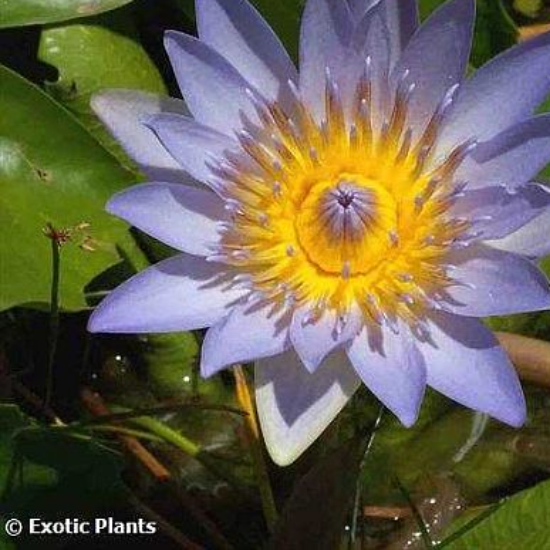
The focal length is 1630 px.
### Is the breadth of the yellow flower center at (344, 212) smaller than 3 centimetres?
No.

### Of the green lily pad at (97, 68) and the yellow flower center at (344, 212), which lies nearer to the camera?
The yellow flower center.

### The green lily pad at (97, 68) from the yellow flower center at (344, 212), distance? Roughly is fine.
Roughly 10 centimetres.

